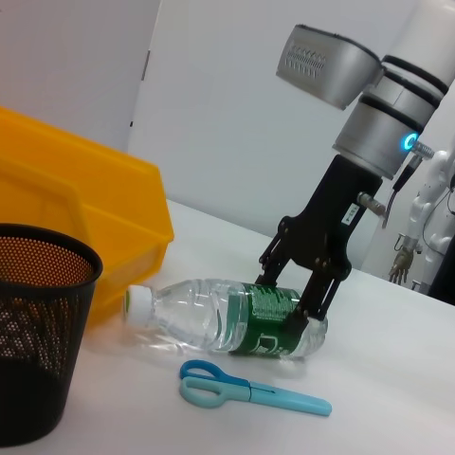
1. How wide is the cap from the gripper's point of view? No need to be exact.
2 cm.
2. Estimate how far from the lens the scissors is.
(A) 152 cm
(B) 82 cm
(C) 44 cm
(C) 44 cm
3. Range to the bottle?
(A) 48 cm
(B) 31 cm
(A) 48 cm
